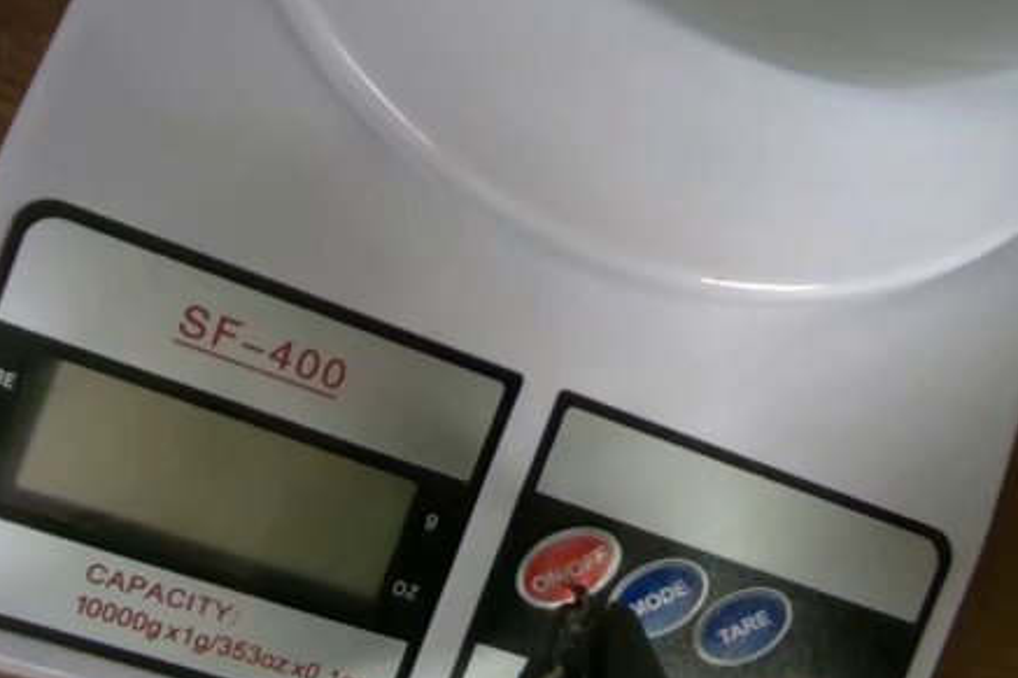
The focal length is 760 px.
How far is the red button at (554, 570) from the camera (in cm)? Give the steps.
Physical size ~ 1.6 cm
Edge pixels: (518, 583), (619, 547)
Size in pixels = sqrt((619 - 518)**2 + (583 - 547)**2) = 107 px
Depth = focal length * physical size / size in pixels = 760 * 1.6 / 107 = 11.4 cm
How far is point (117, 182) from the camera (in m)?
0.099
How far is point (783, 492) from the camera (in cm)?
11.6
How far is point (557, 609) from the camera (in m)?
0.112
